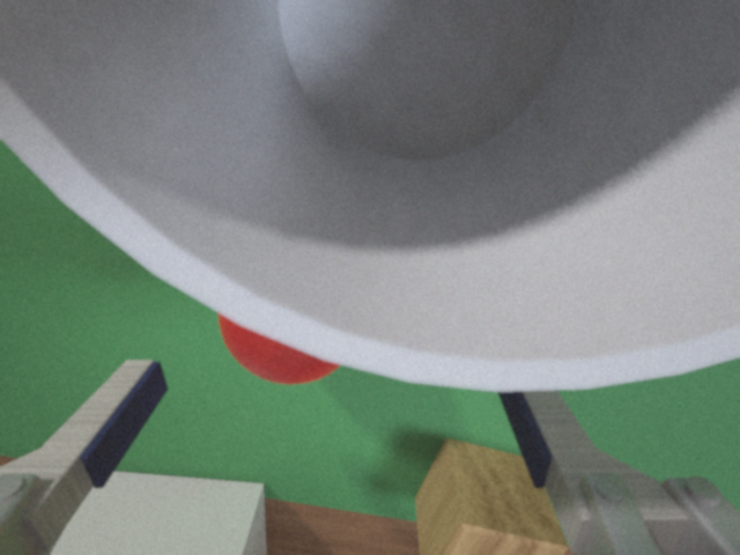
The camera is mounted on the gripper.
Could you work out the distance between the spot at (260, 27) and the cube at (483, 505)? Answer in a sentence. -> The 3D distance between the spot at (260, 27) and the cube at (483, 505) comes to 16.0cm.
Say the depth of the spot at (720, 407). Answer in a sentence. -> The estimated depth of the spot at (720, 407) from the camera is 15.9cm.
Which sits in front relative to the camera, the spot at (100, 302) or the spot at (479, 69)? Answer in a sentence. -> For the spot at (100, 302) versus the spot at (479, 69), closer to the camera is the spot at (479, 69).
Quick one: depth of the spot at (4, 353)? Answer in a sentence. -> The spot at (4, 353) lies at roughly 15.8cm from the camera.
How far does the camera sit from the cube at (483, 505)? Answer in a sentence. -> Measured from the camera, the cube at (483, 505) is 14.4cm away.
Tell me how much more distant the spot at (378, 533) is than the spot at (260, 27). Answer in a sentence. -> The extra depth of the spot at (378, 533) over the spot at (260, 27) is 11.4cm.
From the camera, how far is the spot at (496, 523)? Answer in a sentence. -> The spot at (496, 523) has a depth from the camera of 13.9cm.
